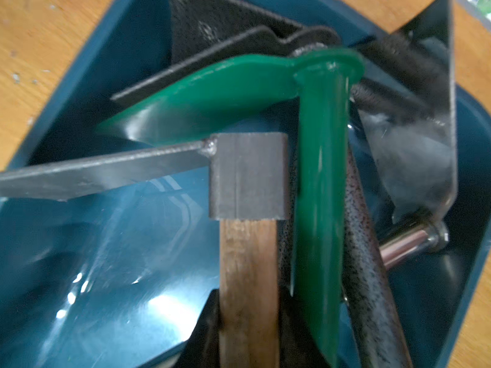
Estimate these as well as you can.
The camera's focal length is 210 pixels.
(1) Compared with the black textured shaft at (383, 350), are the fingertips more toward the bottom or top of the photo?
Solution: Top
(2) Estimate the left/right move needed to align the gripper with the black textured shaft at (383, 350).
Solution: Right 2.3 in
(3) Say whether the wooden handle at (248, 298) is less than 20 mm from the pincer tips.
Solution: No
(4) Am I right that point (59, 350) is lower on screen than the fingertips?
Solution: Yes
